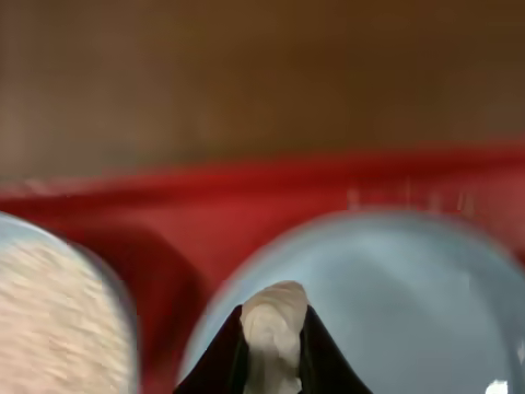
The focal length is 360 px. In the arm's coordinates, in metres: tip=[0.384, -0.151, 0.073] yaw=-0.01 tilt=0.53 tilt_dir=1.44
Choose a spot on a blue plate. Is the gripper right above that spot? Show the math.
Blue plate: at (423, 296)
Spot straight below the gripper: (274, 323)
Offset right in the picture ≈ 0.081 m
Offset up in the picture ≈ -0.008 m (measured in the arm's xy plane; from this camera angle, the point appears above the landing spot)
Picture right, in the arm's axes = (cos(yaw), sin(yaw)) = (cos(-0.01), sin(-0.01)) = (1.000, -0.010)
Picture up, in the arm's axes = (-sin(yaw), cos(yaw)) = (0.010, 1.000)
Move = offset right · picture right + offset up · picture up = 0.081 · (1.000, -0.010) + (-0.008) · (0.010, 1.000) = (0.081, -0.009) m
New position = tip + move = (0.384, -0.151) + (0.081, -0.009) = (0.465, -0.160) m
Distance to move = √(0.081² + (-0.009)²) = 0.081 m
Lined up (within 0.02 m)? 0.081 ≥ 0.02, so no
